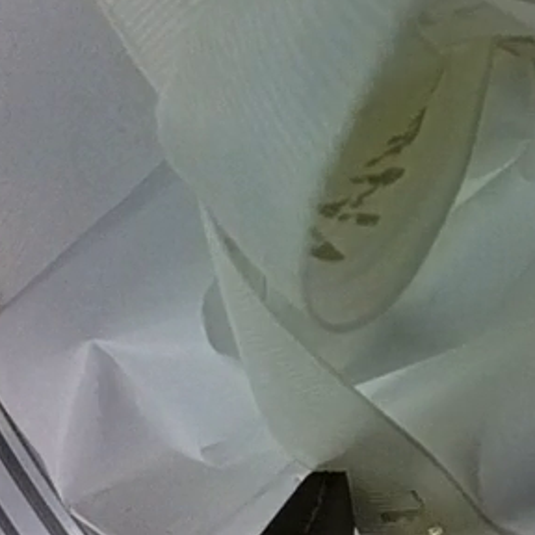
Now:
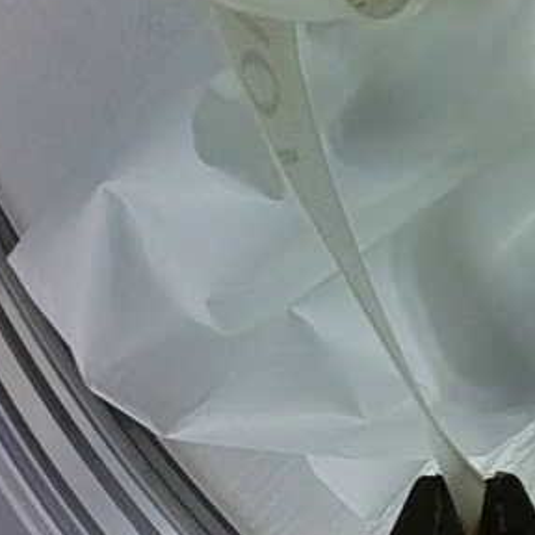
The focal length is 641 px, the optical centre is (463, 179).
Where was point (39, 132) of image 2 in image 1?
[0, 165]
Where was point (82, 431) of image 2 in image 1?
[36, 487]
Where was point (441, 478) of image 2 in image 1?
on the gripper
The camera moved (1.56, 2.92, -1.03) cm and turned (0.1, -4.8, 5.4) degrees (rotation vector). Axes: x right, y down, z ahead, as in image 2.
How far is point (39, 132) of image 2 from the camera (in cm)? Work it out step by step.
In image 1: (0, 165)
Lens distortion: too large to triangulate
Depth by eye ≈ 21.9 cm
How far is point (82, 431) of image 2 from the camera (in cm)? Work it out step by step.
In image 1: (36, 487)
Lens distortion: too large to triangulate
Depth by eye ≈ 19.6 cm
